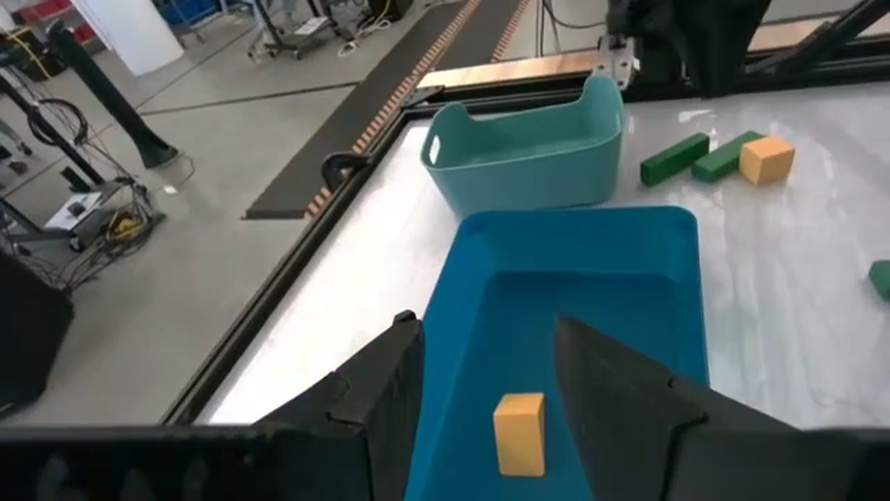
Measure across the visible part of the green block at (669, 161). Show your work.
Actual span ≈ 8.1 cm
Edge pixels: (641, 177), (708, 141)
Apparent span = √((708 - 641)² + (177 - 141)²) = 76 px
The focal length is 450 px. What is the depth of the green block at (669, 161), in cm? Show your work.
Depth = focal length × actual span / apparent span = 450 × 8.1 / 76 = 48.0 cm
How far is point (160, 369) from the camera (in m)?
1.77
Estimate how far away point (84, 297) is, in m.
2.32
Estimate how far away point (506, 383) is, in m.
0.35
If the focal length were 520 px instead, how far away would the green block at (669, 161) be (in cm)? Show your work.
Depth = focal length × actual span / apparent span = 520 × 8.1 / 76 = 55.4 cm
